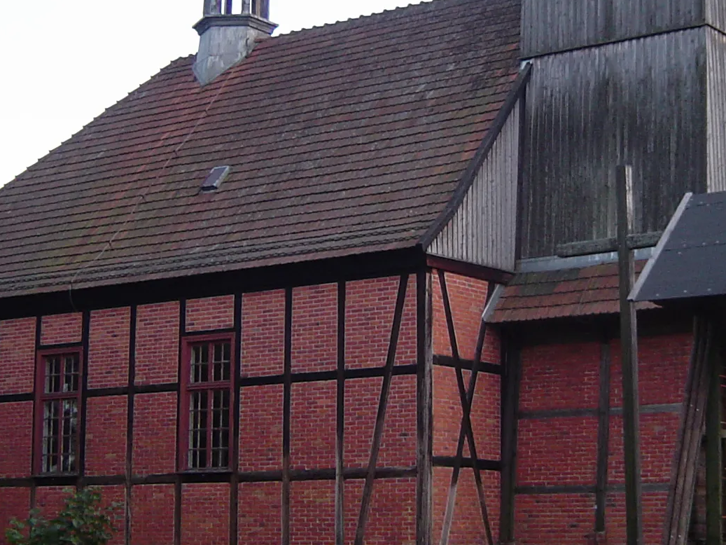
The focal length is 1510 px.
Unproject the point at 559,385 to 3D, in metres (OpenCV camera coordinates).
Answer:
(2.55, 1.46, 19.63)

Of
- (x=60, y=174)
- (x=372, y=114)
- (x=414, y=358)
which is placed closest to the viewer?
(x=414, y=358)

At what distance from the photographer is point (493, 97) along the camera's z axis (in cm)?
2117

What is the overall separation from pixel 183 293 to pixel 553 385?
5505mm

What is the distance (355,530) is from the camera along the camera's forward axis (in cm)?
1914

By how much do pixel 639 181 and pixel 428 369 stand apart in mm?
3905

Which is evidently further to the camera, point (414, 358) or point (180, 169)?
point (180, 169)

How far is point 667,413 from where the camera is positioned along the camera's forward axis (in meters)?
18.5

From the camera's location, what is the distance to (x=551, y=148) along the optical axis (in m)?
21.0

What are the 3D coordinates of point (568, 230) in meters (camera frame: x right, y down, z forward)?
(2.78, -0.56, 20.34)

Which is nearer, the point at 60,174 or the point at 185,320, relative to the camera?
the point at 185,320

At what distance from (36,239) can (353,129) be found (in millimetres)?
6032

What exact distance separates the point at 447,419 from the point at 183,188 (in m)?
6.74

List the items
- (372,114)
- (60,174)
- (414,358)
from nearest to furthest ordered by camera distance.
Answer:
1. (414,358)
2. (372,114)
3. (60,174)

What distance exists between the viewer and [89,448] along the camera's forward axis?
22.5m

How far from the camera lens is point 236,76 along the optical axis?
1037 inches

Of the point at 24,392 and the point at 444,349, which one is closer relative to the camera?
the point at 444,349

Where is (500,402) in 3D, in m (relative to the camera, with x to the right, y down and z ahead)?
(1.83, 1.72, 20.08)

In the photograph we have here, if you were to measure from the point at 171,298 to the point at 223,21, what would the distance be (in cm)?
730

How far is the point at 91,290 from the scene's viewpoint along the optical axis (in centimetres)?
2263

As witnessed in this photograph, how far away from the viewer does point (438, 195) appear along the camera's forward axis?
1958 cm

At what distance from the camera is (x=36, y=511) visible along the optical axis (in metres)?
17.9

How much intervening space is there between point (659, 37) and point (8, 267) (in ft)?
36.1
